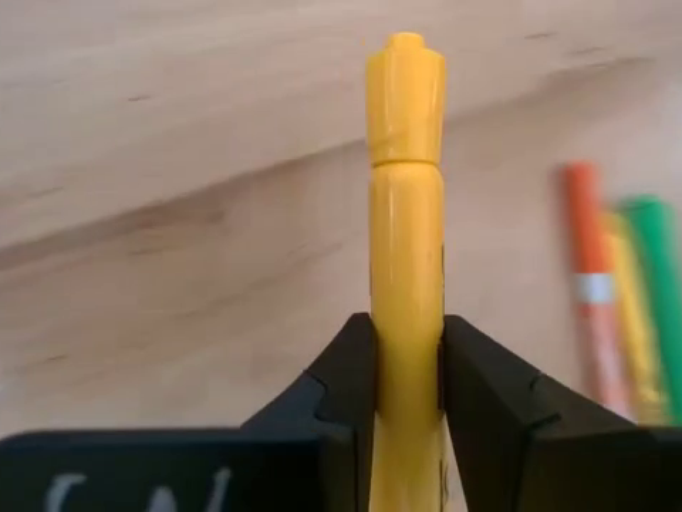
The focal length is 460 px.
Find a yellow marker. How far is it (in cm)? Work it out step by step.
Pixel: (408, 66)
Endpoints: (371, 272), (442, 272)
Size in the image = 442 - 371 = 71 px
Real size: about 1.5 cm
Depth = focal length * real size / size in the image = 460 * 1.5 / 71 = 9.7 cm
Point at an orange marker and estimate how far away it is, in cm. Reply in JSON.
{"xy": [584, 208], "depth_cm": 18.8}
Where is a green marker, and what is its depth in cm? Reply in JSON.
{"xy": [647, 212], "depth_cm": 19.7}
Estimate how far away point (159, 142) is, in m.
0.136
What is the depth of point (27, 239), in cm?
12.4
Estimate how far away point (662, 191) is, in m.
0.219
